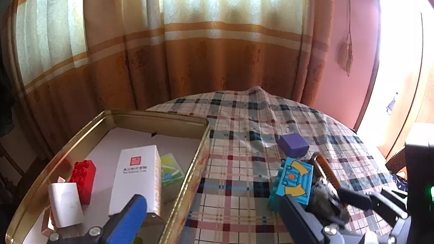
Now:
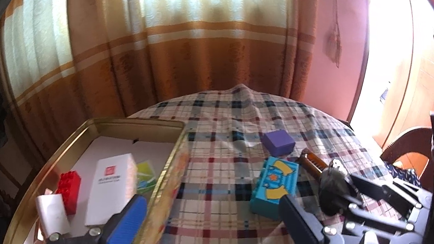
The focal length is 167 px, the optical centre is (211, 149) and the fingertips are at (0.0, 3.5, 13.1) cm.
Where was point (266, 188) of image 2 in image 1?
[285, 185]
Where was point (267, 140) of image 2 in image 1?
[283, 141]
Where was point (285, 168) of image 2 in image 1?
[301, 169]
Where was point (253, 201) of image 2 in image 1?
[272, 197]
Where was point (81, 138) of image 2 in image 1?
[97, 128]
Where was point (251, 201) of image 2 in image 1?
[270, 198]
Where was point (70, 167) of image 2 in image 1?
[84, 157]
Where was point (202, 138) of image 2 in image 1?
[220, 135]
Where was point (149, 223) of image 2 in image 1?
[176, 215]
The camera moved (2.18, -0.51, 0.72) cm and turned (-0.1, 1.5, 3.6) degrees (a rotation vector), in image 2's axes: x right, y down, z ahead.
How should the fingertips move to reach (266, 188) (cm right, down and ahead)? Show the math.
In image 1: (285, 185)
Lens distortion: too large to triangulate
Depth: about 16.0 cm
Right of the camera: about 5.6 cm
Down from the camera: about 3.9 cm
From the fingertips = (right, down, depth) - fingertips = (5.6, 3.9, 16.0) - (0.0, 3.5, 13.1) = (5.6, 0.4, 2.9) cm
Would the fingertips close on that exact spot? no
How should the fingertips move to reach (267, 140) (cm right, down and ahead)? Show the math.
In image 1: (283, 141)
Lens distortion: too large to triangulate
Depth: about 24.1 cm
Right of the camera: about 8.4 cm
Down from the camera: about -1.4 cm
From the fingertips = (right, down, depth) - fingertips = (8.4, -1.4, 24.1) - (0.0, 3.5, 13.1) = (8.4, -4.9, 11.0) cm
Would the fingertips close on that exact spot? no
